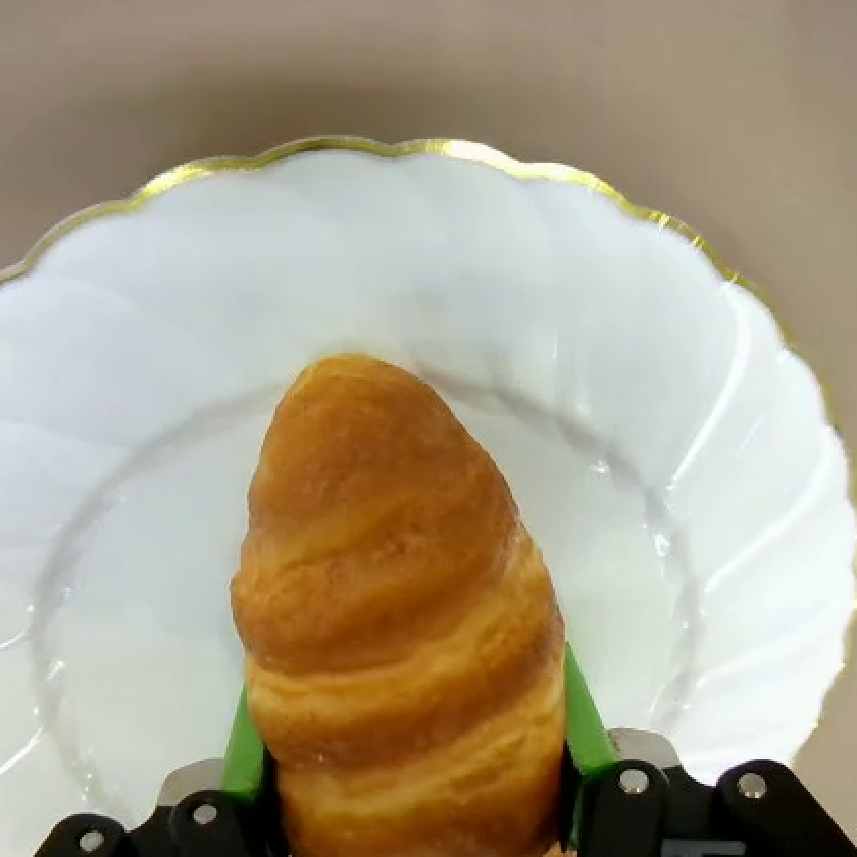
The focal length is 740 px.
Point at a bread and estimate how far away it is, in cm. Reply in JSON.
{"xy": [394, 666], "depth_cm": 10.7}
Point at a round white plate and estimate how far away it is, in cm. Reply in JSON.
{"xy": [25, 525], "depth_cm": 12.9}
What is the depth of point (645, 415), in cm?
12.5
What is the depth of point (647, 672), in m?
0.154
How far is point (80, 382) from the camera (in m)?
0.117
